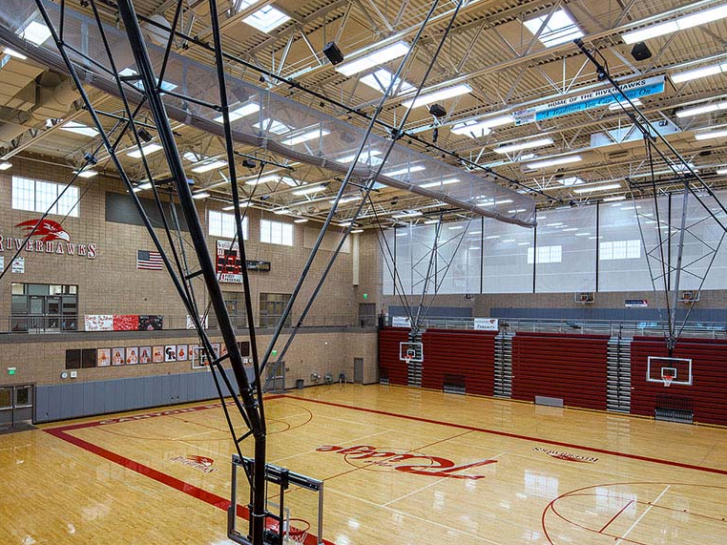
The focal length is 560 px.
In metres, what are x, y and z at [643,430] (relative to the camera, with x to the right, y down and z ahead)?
(8.70, 5.00, 17.22)

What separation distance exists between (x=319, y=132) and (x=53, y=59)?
218 inches

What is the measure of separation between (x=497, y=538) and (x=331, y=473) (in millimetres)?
4472

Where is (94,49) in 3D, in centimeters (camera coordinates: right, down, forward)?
(-401, -328, 842)

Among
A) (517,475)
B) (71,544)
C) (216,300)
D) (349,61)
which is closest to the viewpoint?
(216,300)

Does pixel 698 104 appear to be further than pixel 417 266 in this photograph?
No

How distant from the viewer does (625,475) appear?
40.3 feet

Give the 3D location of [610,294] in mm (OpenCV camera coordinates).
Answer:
(10002, 1000, 22901)

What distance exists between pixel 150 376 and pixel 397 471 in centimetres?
1160

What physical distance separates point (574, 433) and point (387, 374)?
40.1ft

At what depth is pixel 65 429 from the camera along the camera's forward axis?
53.4 feet

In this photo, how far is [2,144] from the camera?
15.2 meters

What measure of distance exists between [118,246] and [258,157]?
988 cm

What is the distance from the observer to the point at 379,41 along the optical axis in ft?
31.9

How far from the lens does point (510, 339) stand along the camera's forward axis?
23628mm

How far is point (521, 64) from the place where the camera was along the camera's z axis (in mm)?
12011

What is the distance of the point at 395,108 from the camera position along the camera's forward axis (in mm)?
14473

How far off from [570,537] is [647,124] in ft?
32.2

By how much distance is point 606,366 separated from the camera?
20948mm

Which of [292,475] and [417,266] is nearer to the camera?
[292,475]

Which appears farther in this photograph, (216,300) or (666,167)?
(666,167)

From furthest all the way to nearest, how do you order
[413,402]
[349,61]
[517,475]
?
[413,402], [517,475], [349,61]

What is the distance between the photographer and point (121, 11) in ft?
8.87
